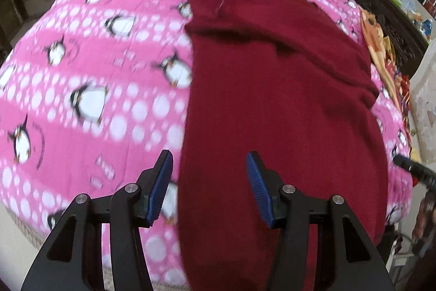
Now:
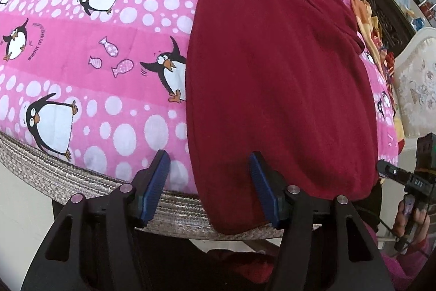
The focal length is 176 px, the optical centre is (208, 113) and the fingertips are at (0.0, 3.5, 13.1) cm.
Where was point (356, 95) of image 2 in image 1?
[367, 163]
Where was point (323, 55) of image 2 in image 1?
[331, 135]
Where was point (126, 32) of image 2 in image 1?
[118, 151]
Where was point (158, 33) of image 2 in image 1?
[149, 152]
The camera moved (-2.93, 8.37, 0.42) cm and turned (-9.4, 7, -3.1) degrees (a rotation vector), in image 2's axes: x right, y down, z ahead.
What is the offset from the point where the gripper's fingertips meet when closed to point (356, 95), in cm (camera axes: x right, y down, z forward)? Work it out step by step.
Same point in image 1: (367, 163)
Lens distortion: too large to triangulate
Depth by eye ≈ 20.1 cm
Right of the camera ≈ 23.1 cm
Down from the camera ≈ -2.9 cm
From the fingertips = (right, down, depth) − fingertips = (23.1, -2.9, 20.1) − (0.0, 3.5, 13.1) = (23.1, -6.4, 7.0) cm
Is that point where the fingertips would close? no
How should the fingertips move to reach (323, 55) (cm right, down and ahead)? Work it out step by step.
Same point in image 1: (331, 135)
Lens distortion: too large to triangulate
Depth by eye ≈ 20.2 cm
Right of the camera ≈ 16.3 cm
Down from the camera ≈ -8.3 cm
From the fingertips = (right, down, depth) − fingertips = (16.3, -8.3, 20.2) − (0.0, 3.5, 13.1) = (16.3, -11.8, 7.1) cm
Is that point where the fingertips would close? no
